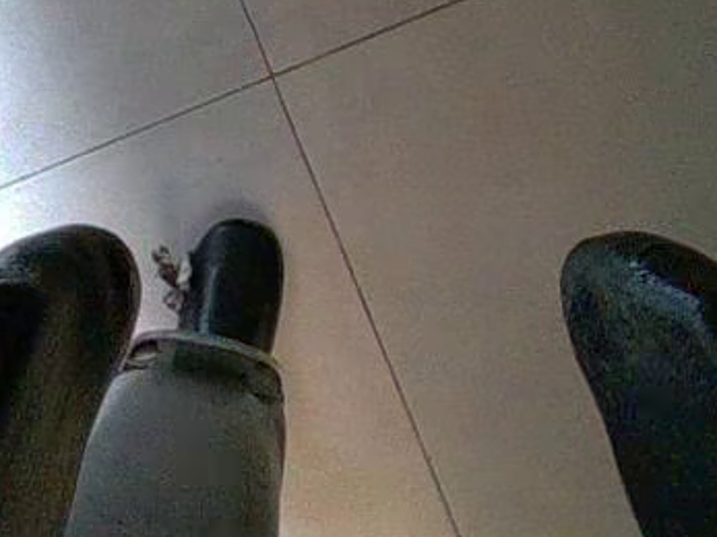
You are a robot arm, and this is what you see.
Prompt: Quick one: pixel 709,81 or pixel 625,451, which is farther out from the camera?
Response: pixel 709,81

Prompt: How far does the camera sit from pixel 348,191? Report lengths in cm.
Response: 62.3

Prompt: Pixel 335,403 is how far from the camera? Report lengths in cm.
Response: 65.5

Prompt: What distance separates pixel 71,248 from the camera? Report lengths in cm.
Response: 8.9

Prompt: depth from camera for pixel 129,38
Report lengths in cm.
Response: 58.6

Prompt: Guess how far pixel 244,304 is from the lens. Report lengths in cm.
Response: 59.2

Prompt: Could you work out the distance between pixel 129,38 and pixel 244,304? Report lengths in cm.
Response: 21.3

